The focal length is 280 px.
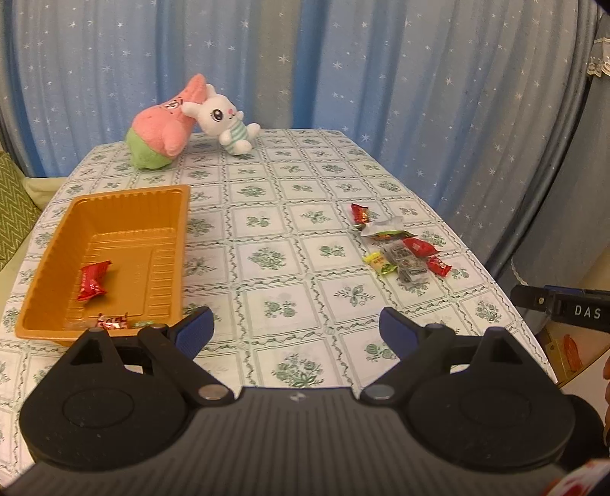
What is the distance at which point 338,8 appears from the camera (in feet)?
2.12

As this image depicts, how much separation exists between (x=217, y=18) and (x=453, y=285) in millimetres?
939

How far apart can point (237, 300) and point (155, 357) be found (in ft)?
0.92

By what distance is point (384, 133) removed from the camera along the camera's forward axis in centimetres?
94.6

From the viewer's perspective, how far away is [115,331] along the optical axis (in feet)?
0.72

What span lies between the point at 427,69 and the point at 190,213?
34.14 inches

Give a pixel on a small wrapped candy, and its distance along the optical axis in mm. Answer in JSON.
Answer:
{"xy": [113, 320], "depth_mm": 276}

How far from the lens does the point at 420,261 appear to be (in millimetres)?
412

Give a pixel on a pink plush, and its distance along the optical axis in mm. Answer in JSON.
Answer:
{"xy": [162, 124], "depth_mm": 516}

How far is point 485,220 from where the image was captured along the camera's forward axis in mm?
1150

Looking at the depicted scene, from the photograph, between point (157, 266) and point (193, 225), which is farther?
point (193, 225)

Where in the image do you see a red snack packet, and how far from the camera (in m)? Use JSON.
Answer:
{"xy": [91, 280], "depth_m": 0.295}

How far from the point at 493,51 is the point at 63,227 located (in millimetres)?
1331

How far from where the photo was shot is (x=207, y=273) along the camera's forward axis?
376 mm

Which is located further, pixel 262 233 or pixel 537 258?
pixel 537 258

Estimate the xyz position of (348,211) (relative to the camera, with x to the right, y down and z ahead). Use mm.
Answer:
(95, -56, 523)

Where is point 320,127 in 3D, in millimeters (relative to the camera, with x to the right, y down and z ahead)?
(82, -393, 925)

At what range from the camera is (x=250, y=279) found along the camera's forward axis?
376 millimetres

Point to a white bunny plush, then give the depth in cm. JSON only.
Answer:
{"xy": [225, 118], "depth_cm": 58.6}

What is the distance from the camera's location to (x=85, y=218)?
1.237ft

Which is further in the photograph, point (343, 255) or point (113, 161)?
point (113, 161)

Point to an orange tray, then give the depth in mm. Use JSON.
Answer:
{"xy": [126, 202], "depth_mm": 395}
